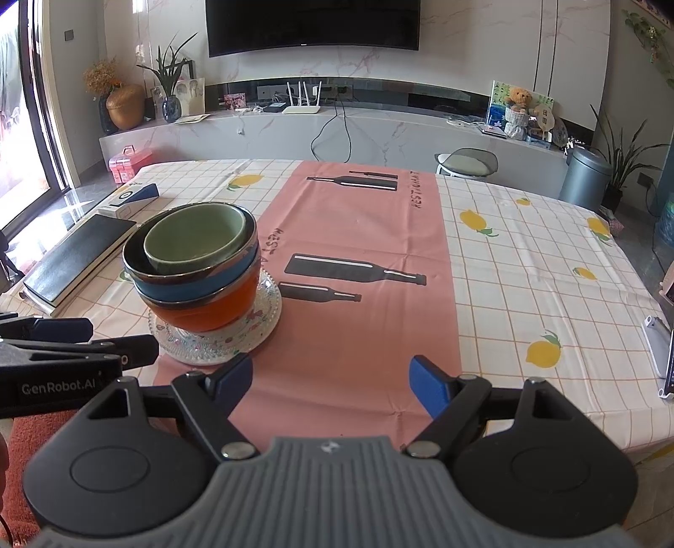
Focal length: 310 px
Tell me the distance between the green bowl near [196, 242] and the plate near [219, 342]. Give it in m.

Looks like 0.10 m.

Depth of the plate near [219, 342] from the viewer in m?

0.29 m, roughly.

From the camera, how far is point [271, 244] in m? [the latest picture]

Approximately 0.43 m.

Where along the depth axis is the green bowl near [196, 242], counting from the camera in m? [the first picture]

It's roughly 0.30 m from the lens.

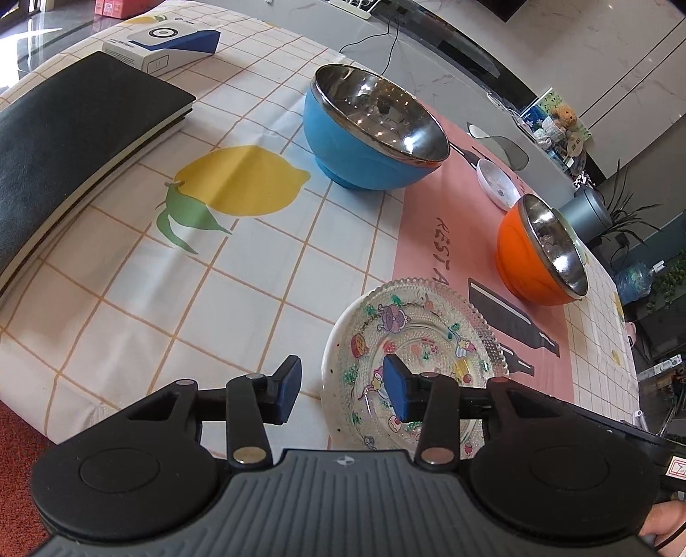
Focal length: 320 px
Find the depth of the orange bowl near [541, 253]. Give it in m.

I'd say 0.25 m.

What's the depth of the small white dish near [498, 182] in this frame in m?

Estimated at 0.44 m.

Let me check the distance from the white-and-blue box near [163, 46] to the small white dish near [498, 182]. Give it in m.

I'd say 0.48 m.

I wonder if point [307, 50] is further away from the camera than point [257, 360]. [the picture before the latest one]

yes

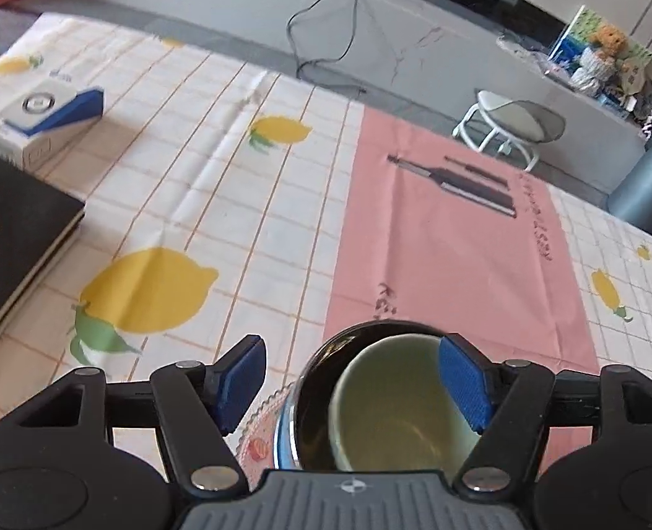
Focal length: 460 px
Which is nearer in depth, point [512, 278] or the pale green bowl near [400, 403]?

Closer: the pale green bowl near [400, 403]

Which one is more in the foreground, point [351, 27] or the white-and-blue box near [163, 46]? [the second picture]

The closer one is the white-and-blue box near [163, 46].

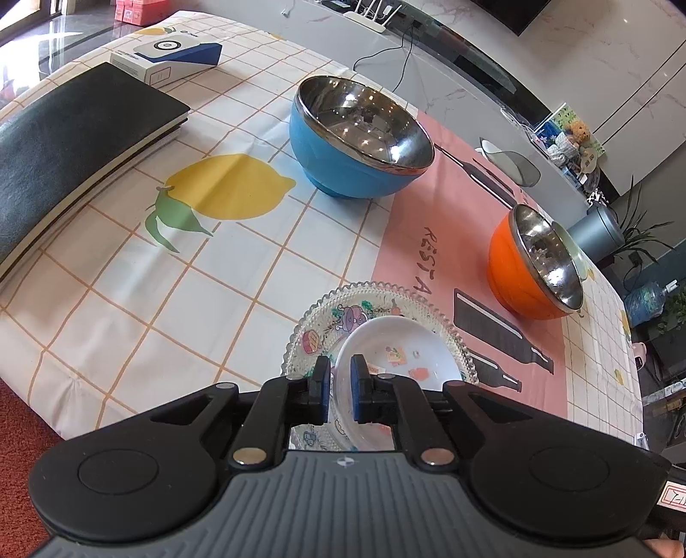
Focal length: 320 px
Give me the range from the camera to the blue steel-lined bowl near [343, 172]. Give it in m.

The depth is 0.22 m.

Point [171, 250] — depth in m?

It's 0.19 m away.

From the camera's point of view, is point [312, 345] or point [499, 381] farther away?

Point [499, 381] is farther.

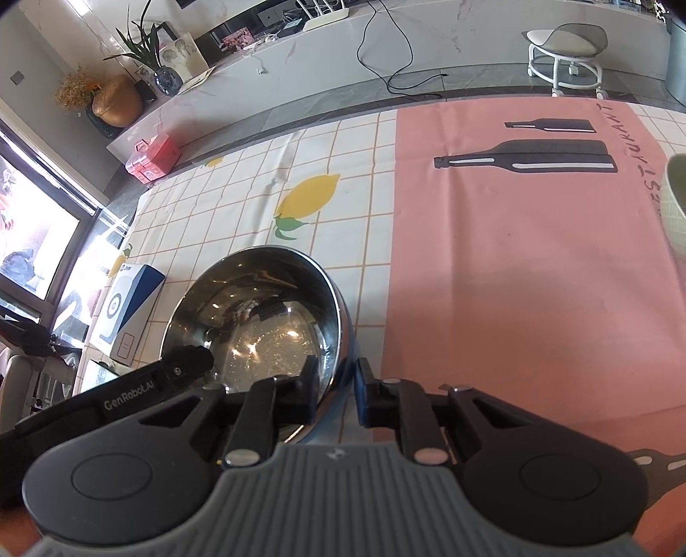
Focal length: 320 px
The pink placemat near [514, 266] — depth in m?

It's 0.20 m away.

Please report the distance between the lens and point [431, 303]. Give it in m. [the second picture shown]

Roughly 0.22 m.

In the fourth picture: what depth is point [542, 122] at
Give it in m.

About 1.32 m from the camera.

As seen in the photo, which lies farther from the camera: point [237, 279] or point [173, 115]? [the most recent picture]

That would be point [173, 115].

